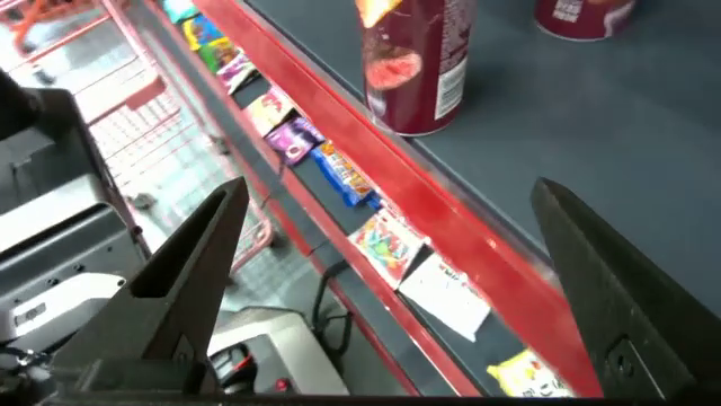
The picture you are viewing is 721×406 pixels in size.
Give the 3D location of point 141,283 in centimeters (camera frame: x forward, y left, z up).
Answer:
(8.2, 4.8, -1.8)

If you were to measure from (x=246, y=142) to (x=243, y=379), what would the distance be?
84.7 centimetres

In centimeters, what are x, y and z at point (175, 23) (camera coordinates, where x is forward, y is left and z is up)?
(109.8, 54.7, 53.7)

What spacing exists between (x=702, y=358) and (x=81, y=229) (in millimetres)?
490

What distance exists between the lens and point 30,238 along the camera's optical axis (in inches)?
14.88

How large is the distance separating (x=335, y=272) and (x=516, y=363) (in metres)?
0.64

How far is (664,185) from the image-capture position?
0.665 feet

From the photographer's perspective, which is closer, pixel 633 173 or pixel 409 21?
pixel 409 21

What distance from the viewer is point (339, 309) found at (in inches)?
42.05

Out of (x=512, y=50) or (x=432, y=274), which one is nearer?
(x=512, y=50)

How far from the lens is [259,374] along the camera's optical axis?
855mm

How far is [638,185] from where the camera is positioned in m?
0.20

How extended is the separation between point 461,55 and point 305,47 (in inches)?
6.07

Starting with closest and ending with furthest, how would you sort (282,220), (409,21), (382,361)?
(409,21), (382,361), (282,220)

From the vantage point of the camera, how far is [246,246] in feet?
3.94

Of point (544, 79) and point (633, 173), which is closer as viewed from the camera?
point (633, 173)

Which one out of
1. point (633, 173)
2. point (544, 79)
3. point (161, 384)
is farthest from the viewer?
point (544, 79)

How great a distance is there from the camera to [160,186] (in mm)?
1399

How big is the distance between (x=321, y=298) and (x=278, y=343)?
222 mm

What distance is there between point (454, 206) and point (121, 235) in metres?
0.38

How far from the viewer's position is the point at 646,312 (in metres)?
0.07

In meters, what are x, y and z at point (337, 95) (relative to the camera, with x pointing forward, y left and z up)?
(0.273, 0.015, 0.079)

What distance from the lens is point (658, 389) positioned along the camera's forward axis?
0.07m
